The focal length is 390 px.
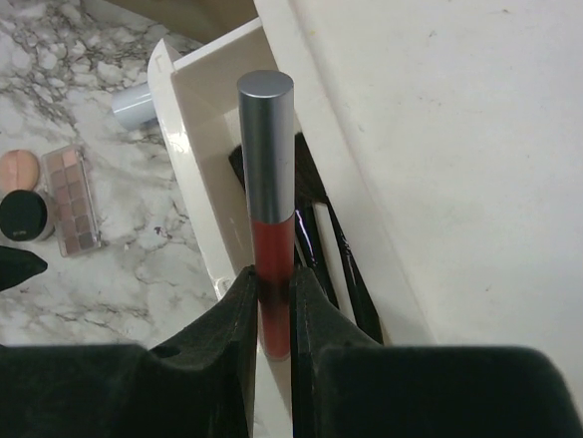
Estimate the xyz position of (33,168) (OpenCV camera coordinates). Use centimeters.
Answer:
(-32.0, -6.3, 48.5)

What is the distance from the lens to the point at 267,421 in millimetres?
183

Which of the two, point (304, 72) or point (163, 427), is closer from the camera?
point (163, 427)

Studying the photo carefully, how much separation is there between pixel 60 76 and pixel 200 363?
55.2cm

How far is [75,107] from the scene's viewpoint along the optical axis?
0.488 metres

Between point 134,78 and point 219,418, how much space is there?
0.489 meters

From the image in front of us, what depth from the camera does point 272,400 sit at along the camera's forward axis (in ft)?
0.597

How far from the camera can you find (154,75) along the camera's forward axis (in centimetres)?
20.7

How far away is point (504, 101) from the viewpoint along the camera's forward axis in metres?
0.155

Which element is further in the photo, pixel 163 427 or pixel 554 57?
pixel 554 57

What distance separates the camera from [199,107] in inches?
9.02

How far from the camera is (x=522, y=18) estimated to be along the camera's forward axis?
155mm

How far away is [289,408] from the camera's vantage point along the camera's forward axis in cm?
18.3

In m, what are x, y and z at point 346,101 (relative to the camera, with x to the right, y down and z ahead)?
(0.024, -0.051, 0.170)

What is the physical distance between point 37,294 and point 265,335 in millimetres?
449

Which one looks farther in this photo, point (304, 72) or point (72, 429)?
point (304, 72)

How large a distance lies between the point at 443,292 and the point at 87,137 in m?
0.469
